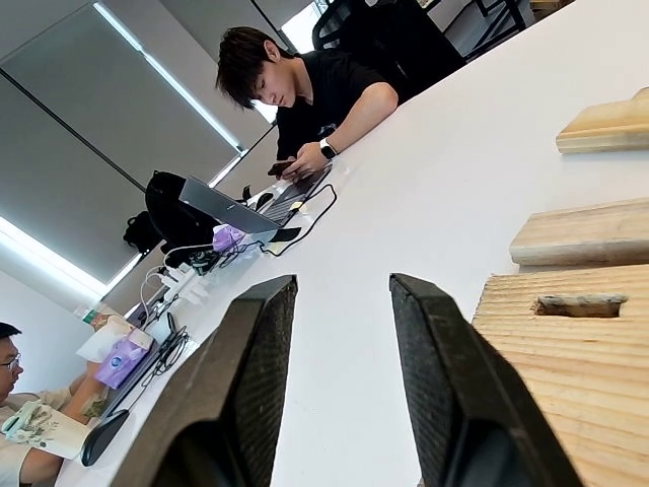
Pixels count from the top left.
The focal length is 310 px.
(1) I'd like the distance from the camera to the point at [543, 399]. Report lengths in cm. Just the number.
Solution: 13.0
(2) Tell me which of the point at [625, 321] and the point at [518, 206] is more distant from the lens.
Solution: point at [518, 206]
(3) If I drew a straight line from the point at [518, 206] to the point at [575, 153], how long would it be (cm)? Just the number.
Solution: 6.4
